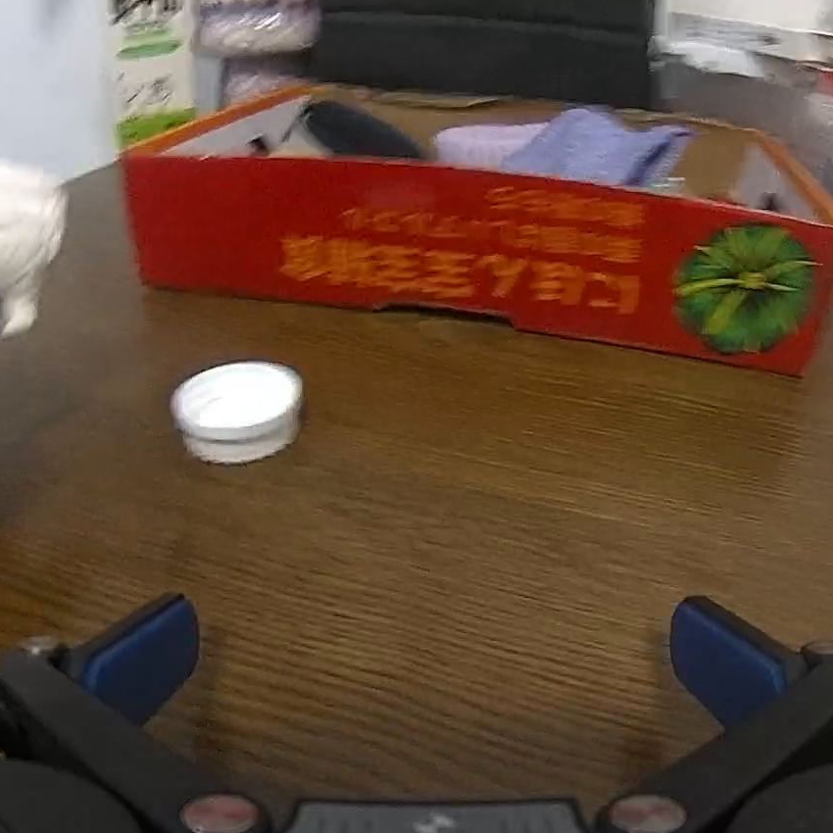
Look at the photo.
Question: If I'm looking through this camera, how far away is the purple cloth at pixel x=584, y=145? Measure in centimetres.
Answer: Looks like 33.9 cm.

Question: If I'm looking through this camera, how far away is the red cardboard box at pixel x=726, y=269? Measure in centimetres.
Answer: Looks like 26.7 cm.

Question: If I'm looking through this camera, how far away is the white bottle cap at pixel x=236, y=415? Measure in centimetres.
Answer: Looks like 22.2 cm.

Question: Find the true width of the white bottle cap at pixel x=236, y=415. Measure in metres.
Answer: It's about 0.040 m across.

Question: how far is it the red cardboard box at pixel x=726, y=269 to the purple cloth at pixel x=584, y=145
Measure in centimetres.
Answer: Estimated: 11.3 cm.

